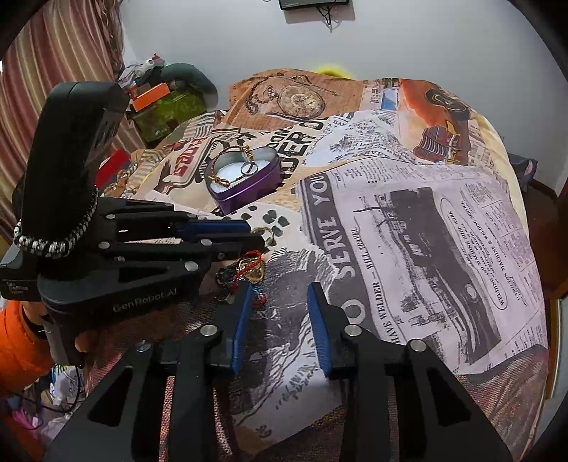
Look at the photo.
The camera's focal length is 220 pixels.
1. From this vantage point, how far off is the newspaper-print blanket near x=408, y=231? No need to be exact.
17 cm
